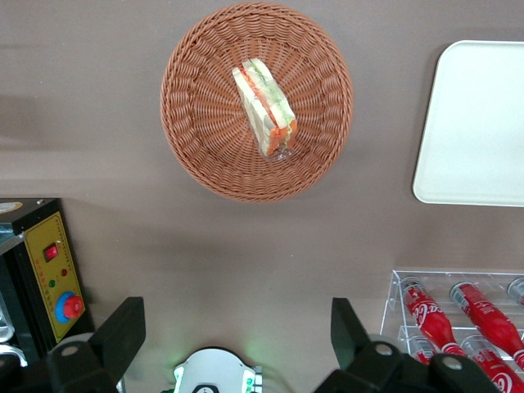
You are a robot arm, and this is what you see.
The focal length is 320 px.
offset from gripper axis to the basket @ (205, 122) = 3.3 inches left / 4.7 inches up
L/R offset from the jaws to the sandwich = 1.0 inches right
the sandwich offset from the fingertips along pointing direction = 11.3 inches
the sandwich vertical offset from gripper line, gripper frame = 4.6 inches up
range to the basket = 21.0 inches
